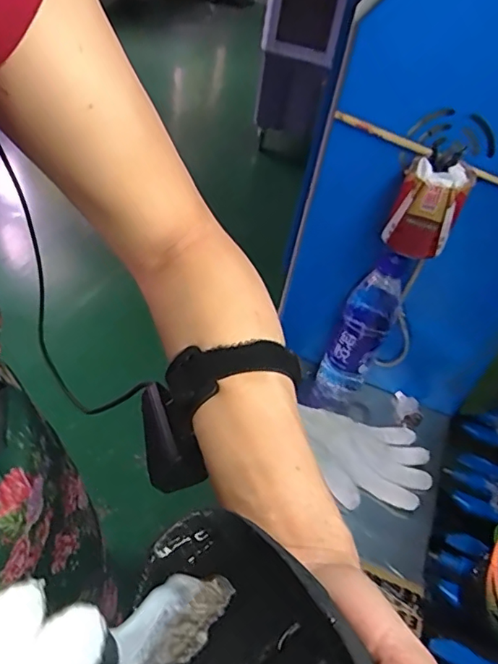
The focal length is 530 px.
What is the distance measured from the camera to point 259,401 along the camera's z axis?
0.282 m

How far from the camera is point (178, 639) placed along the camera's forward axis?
0.205 metres

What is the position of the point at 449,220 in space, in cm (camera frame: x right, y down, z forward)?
(19.8, -10.8, 57.3)

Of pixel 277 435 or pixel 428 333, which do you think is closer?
pixel 277 435

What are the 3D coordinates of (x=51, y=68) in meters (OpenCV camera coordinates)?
(-0.084, -0.110, 0.226)

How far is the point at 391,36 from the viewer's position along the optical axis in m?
0.871

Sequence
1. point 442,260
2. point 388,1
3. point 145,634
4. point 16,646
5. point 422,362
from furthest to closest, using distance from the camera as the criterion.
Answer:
point 388,1 > point 422,362 > point 442,260 > point 145,634 > point 16,646

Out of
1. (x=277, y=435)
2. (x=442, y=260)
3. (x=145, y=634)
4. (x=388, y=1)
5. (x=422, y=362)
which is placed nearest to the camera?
(x=145, y=634)

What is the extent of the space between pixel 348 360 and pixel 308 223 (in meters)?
0.189

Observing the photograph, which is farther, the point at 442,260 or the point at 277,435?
the point at 442,260

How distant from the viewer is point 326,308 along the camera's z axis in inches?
29.00

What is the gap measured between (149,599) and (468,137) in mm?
559

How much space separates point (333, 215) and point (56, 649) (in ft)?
2.041

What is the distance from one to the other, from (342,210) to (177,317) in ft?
1.404

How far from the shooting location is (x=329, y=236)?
71.6 cm

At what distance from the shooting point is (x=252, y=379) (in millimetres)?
291

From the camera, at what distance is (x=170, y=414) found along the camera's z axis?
331 mm

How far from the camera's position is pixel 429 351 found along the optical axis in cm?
76.2

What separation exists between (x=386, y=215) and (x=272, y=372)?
0.417 metres

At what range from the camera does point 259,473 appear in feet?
0.856

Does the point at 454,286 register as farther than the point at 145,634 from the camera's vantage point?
Yes

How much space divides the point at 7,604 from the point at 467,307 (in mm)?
672

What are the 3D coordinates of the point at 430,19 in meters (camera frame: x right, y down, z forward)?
(0.242, -0.421, 0.797)
